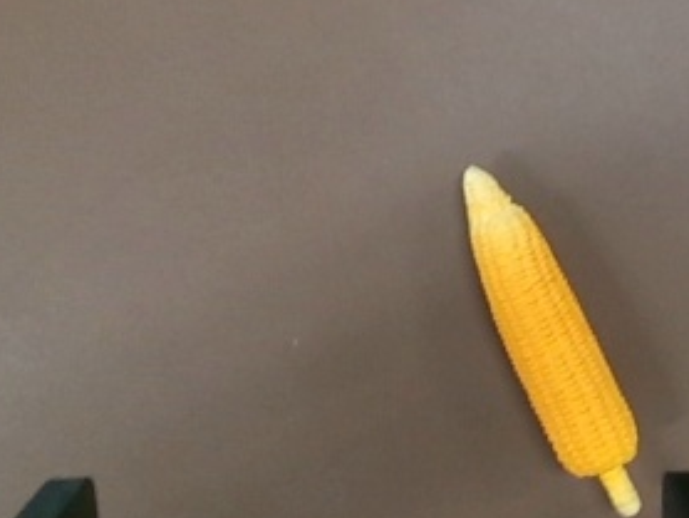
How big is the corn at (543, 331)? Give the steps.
True size ≈ 21.7 cm
Edges: (466, 171), (633, 517)
Size in the image = √((633 − 466)² + (517 − 171)²) = 384 px
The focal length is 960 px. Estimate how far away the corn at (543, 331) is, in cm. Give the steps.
Depth = focal length × true size / size in the image = 960 × 21.7 / 384 = 54.2 cm
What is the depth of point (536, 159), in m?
0.554
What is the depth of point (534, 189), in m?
0.555
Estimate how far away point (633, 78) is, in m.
0.547
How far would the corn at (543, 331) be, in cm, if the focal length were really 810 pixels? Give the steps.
Depth = focal length × true size / size in the image = 810 × 21.7 / 384 = 45.8 cm
